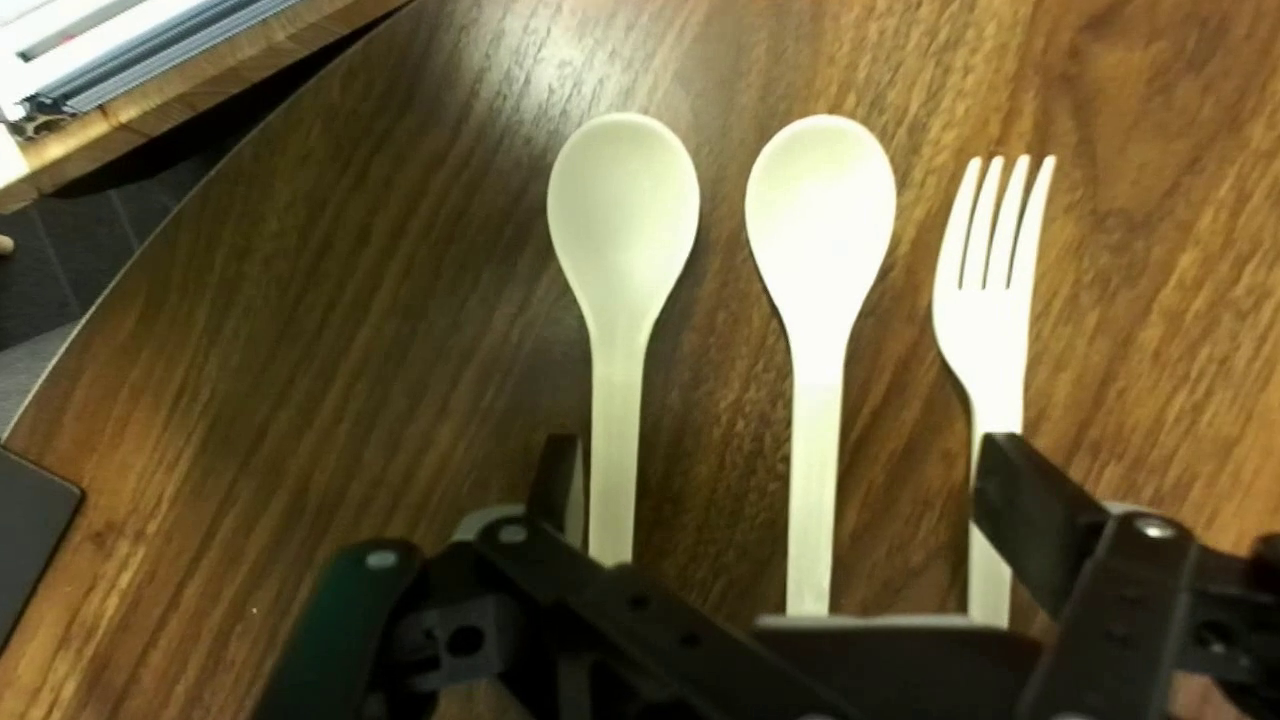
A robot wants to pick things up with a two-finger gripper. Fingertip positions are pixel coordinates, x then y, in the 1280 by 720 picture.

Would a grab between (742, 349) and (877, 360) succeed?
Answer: Yes

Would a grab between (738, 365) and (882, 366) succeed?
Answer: Yes

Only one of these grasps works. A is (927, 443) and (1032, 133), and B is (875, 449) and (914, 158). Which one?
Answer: A

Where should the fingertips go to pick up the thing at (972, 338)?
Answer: [[940, 136], [1034, 441]]

